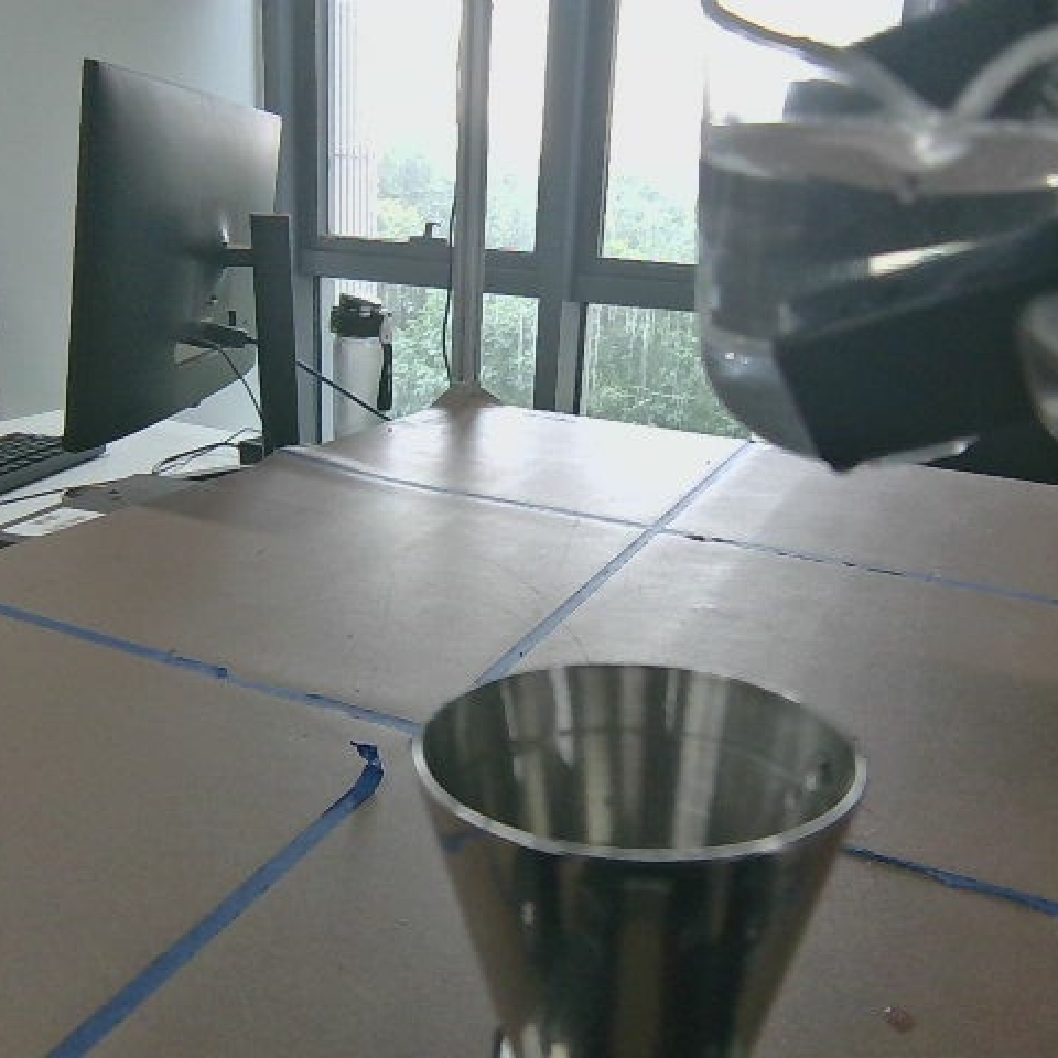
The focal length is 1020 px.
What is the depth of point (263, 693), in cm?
56.9
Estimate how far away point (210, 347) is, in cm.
110.6
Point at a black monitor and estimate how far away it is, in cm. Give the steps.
Location: (175, 192)
Endpoints: (182, 407), (185, 88)
Apparent span = √((185 − 182)² + (407 − 88)²) = 319 px
Actual span ≈ 31.1 cm
Distance = focal length × actual span / apparent span = 1020 × 31.1 / 319 = 99.4 cm
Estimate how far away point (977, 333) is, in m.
0.176
